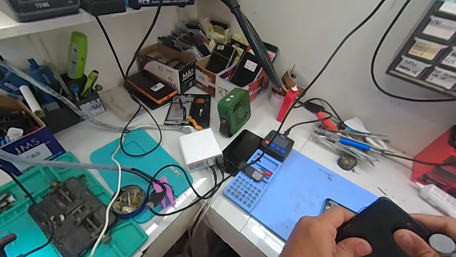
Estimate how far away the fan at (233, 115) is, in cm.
54.7
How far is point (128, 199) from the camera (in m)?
0.388
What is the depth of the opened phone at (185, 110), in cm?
61.0
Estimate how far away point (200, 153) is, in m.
0.472
